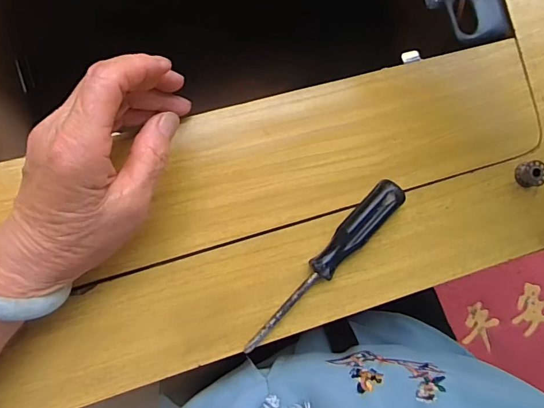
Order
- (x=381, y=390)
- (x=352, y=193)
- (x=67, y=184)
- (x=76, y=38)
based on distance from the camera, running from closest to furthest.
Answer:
(x=67, y=184)
(x=381, y=390)
(x=352, y=193)
(x=76, y=38)

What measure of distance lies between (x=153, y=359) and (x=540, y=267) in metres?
1.118

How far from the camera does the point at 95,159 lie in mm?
218

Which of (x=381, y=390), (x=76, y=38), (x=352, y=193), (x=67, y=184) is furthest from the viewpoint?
(x=76, y=38)

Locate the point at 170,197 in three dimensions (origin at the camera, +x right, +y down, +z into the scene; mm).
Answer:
(-72, -4, 302)

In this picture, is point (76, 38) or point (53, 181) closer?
point (53, 181)

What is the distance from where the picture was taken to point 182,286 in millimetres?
301

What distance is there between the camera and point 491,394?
0.265 m

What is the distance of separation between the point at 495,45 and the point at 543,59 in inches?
1.72

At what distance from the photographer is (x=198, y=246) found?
0.304 m

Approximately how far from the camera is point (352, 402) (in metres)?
0.279

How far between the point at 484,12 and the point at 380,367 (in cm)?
29.2

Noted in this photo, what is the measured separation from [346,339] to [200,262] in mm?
254

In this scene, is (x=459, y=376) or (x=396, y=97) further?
(x=396, y=97)

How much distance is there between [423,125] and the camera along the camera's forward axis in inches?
12.76

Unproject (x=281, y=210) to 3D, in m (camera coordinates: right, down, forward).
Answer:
(0.007, 0.005, 0.310)

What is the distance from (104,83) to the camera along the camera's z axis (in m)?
0.217

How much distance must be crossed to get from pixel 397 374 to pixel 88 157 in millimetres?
248

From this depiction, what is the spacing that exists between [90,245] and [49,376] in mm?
116

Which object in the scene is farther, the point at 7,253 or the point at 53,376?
the point at 53,376

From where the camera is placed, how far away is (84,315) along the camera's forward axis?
291mm

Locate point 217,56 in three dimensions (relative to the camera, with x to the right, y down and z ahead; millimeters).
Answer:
(-69, -187, 540)

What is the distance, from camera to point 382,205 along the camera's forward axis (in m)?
0.298
